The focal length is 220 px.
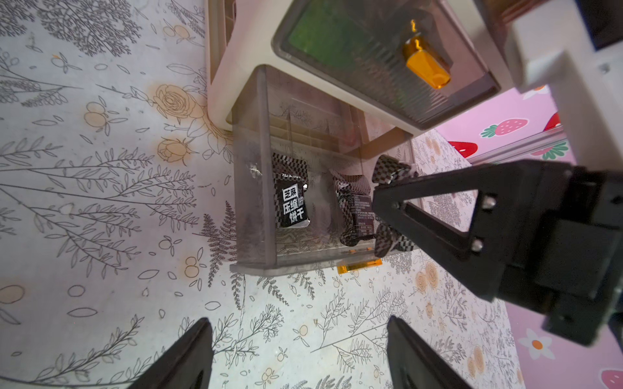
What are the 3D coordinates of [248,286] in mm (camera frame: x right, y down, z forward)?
(-43, 61, 169)

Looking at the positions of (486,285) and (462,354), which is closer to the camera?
(486,285)

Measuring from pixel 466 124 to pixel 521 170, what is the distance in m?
0.623

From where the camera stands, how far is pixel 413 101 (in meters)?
0.165

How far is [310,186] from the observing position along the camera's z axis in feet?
0.718

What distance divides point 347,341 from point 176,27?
1.020 ft

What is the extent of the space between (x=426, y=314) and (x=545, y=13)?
12.82 inches

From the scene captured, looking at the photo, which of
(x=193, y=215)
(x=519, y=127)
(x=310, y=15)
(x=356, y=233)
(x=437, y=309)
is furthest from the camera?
(x=519, y=127)

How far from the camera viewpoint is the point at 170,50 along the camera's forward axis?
0.585 feet

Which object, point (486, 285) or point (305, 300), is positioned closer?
point (486, 285)

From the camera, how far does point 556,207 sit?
0.284 ft

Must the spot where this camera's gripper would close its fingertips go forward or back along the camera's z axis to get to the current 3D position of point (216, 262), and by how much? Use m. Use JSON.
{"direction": "forward", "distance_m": 0.064}

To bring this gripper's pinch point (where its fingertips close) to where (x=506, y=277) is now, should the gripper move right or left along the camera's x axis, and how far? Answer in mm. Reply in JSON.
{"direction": "right", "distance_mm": 93}

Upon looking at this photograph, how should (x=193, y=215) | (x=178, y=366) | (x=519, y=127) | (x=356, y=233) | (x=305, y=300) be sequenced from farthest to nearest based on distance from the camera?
(x=519, y=127) → (x=356, y=233) → (x=305, y=300) → (x=193, y=215) → (x=178, y=366)

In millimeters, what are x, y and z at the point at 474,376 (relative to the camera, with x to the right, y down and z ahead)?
(284, 271, 360)

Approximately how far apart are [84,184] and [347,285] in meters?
0.225

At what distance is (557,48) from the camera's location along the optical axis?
105mm

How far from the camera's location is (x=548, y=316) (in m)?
0.088

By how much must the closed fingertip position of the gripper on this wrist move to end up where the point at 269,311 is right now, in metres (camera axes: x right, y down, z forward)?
(-0.027, 0.031, 0.078)

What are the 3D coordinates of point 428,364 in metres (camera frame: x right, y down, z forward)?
(0.035, 0.043, 0.061)

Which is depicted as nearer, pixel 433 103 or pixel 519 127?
pixel 433 103

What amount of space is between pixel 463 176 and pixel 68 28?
25.5 cm

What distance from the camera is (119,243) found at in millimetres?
129

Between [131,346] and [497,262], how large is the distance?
19.1 centimetres

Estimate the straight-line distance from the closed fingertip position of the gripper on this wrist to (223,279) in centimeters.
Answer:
8.7

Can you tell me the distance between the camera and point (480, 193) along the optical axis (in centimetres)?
10.8

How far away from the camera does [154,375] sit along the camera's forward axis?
68 mm
